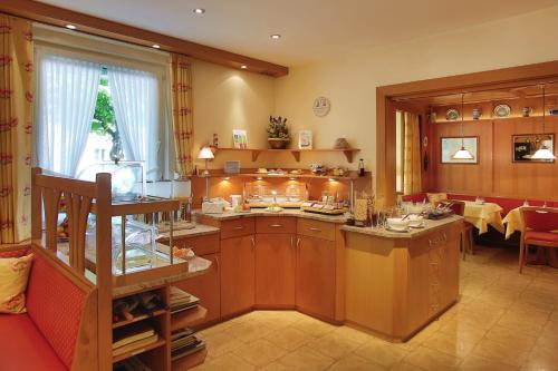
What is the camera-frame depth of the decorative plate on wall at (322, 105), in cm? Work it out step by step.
Edge pixels: (321, 96), (321, 117)
Physical span parallel to the image plane ≈ 24.9 cm
Span in pixels = 117 − 96 = 21 px
Focal length ≈ 390 px
Depth = focal length × physical span ÷ span in pixels = 390 × 24.9 ÷ 21 = 462.4 cm
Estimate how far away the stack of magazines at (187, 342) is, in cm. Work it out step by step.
Edge pixels: (170, 352), (204, 341)
Physical span parallel to the image plane ≈ 19.2 cm
Span in pixels = √((204 − 170)² + (352 − 341)²) = 36 px
Depth = focal length × physical span ÷ span in pixels = 390 × 19.2 ÷ 36 = 208.0 cm
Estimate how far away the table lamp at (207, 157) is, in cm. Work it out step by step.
Edge pixels: (211, 147), (203, 175)
Physical span parallel to the image plane ≈ 30.3 cm
Span in pixels = √((211 − 203)² + (175 − 147)²) = 29 px
Depth = focal length × physical span ÷ span in pixels = 390 × 30.3 ÷ 29 = 407.5 cm
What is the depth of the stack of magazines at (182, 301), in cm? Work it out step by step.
Edge pixels: (169, 300), (200, 300)
Physical span parallel to the image plane ≈ 16.9 cm
Span in pixels = 200 − 169 = 31 px
Depth = focal length × physical span ÷ span in pixels = 390 × 16.9 ÷ 31 = 212.6 cm
